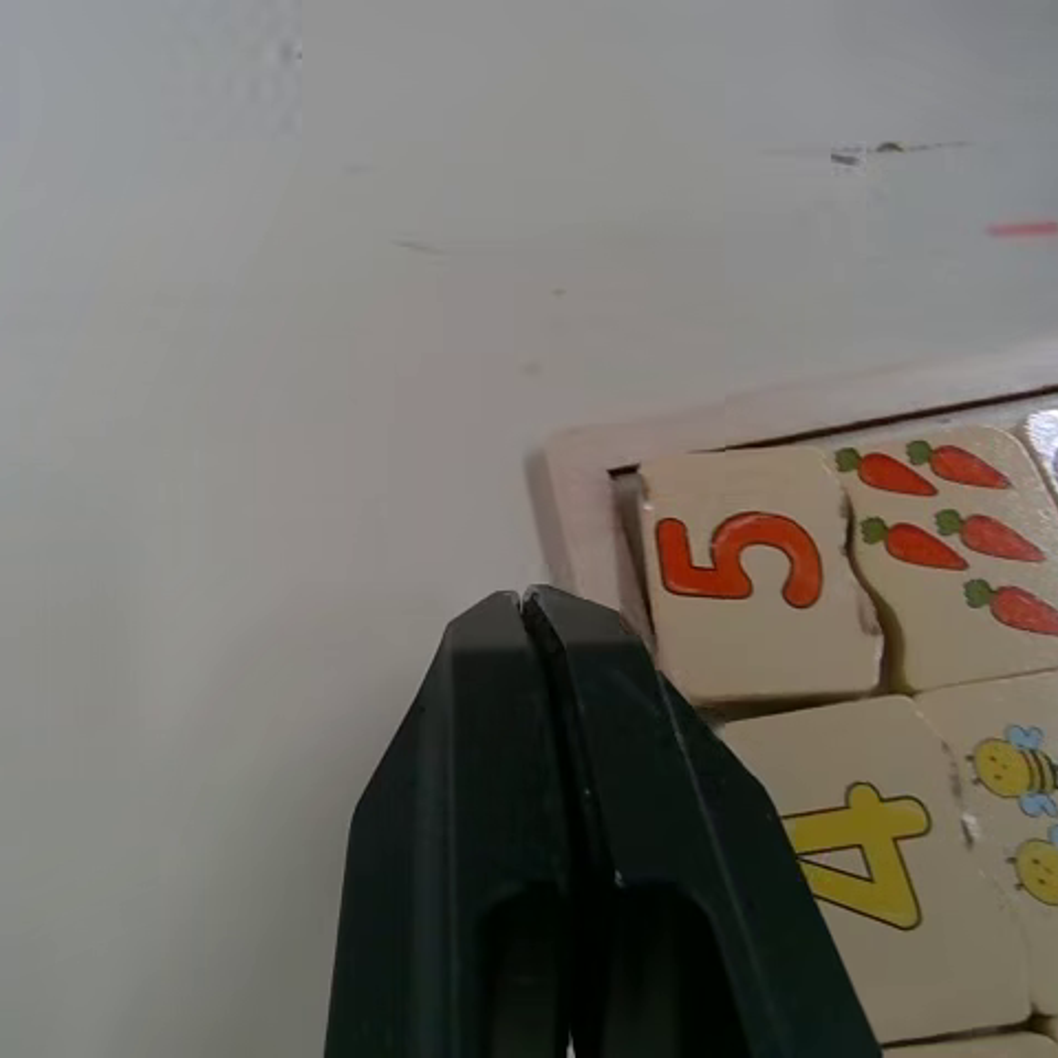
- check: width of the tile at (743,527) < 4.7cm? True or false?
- True
